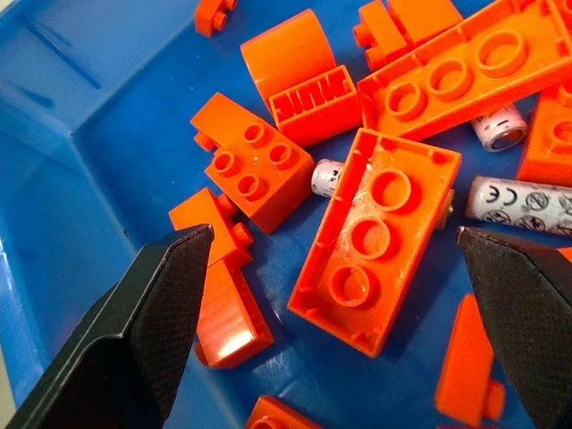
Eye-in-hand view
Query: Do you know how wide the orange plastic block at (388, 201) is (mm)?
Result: 32 mm
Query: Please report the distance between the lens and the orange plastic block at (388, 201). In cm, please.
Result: 11.4 cm
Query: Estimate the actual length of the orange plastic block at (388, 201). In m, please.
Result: 0.064 m
